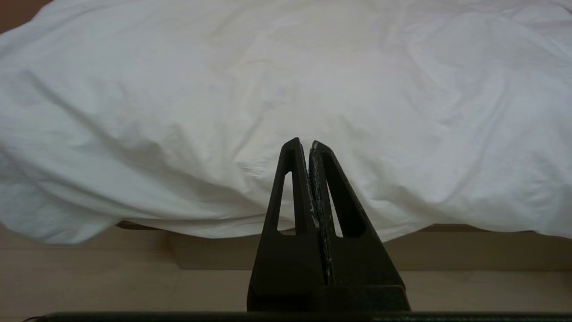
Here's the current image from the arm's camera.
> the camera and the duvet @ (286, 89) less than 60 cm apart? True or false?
true
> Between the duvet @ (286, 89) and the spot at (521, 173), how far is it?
36.1 cm
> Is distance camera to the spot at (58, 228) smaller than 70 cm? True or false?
true
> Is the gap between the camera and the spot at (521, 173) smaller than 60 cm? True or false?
true
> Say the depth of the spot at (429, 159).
40.8 cm
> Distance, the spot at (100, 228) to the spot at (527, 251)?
105.4 cm
